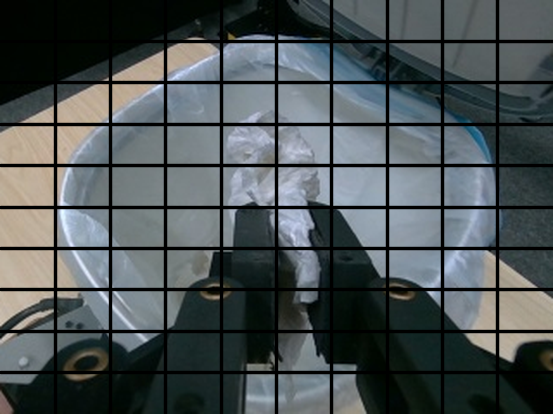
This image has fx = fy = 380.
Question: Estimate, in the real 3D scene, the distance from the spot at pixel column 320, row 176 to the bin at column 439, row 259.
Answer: approx. 15.5 centimeters

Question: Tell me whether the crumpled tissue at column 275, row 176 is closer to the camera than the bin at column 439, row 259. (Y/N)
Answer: Y

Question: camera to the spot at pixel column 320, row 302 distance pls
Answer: approx. 8.4 centimeters

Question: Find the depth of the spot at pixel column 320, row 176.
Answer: approx. 31.9 centimeters

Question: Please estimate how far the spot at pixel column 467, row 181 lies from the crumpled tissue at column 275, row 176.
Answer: approx. 12.8 centimeters

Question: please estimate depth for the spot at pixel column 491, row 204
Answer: approx. 19.9 centimeters

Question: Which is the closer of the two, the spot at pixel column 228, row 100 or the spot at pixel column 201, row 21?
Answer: the spot at pixel column 228, row 100

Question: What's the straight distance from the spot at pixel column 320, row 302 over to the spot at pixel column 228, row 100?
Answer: approx. 20.6 centimeters

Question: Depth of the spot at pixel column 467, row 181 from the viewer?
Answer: approx. 20.2 centimeters

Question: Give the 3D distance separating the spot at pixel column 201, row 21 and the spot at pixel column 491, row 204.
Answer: approx. 159.9 centimeters

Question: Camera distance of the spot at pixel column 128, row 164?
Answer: approx. 22.7 centimeters

